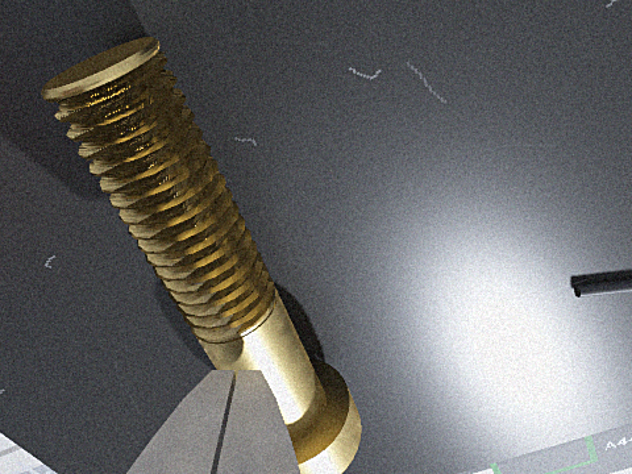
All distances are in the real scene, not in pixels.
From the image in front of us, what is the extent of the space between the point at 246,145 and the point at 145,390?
0.081 meters

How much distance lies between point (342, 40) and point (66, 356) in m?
0.105

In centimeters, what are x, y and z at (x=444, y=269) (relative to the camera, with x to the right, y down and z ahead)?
(3.1, 0.8, 12.3)

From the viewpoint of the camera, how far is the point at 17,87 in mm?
88

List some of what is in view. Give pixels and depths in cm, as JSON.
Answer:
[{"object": "bolt", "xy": [199, 238], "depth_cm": 8.3}]

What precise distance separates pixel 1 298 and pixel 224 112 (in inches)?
2.86

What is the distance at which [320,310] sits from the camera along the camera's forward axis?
0.126 metres

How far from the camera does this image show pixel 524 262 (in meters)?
0.124

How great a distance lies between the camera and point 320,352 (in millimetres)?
135

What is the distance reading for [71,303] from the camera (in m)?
0.118

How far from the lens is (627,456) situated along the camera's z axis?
0.586 ft

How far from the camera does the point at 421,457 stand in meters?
0.168

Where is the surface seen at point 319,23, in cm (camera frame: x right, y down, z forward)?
(0.1, -3.8, 8.8)

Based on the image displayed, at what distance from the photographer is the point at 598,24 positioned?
0.306 ft

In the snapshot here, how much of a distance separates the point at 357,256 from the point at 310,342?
0.100 ft
